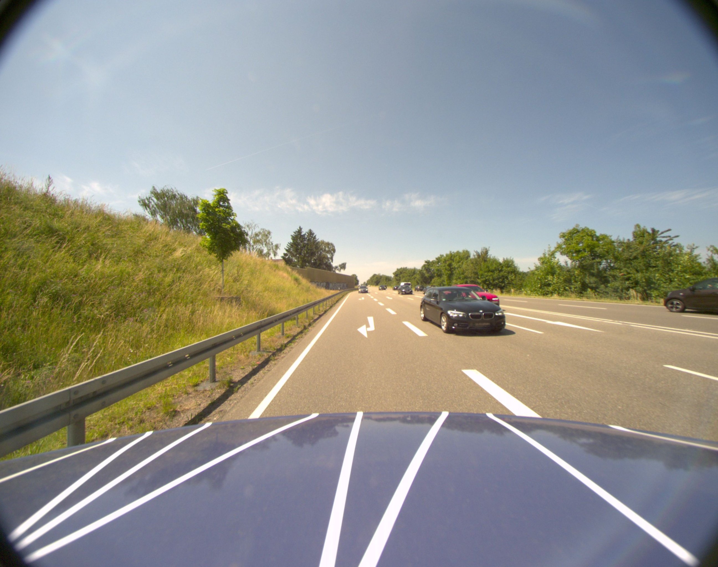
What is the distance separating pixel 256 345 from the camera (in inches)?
238

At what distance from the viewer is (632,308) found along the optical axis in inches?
557

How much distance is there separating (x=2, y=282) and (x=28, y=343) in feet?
6.65

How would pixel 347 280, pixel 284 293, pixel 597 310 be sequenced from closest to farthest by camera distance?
pixel 597 310
pixel 284 293
pixel 347 280

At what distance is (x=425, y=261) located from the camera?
78433 millimetres

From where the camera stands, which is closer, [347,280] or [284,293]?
[284,293]

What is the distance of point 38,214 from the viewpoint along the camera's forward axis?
8.37 m

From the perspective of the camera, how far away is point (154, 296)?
28.3 ft

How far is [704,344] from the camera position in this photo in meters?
6.21

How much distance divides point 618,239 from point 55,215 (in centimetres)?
3339

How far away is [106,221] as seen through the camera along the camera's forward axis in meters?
10.6

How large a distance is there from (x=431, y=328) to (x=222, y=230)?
10.00 metres

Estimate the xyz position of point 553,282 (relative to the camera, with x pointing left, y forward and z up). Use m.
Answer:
(-20.09, 26.26, 0.36)

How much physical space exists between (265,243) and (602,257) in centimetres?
5075

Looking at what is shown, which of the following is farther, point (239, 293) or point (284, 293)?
point (284, 293)

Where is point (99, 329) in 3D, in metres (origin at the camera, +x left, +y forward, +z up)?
(6.43, 6.22, -1.05)

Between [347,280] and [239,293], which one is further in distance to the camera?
[347,280]

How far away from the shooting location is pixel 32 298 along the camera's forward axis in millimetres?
5995

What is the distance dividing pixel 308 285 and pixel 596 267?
30134 millimetres

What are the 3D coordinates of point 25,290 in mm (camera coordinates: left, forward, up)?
(8058, 6071, -102)

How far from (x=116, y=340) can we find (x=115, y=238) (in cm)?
685

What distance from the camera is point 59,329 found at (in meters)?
5.66

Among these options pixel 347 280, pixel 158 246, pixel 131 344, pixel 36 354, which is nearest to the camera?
pixel 36 354
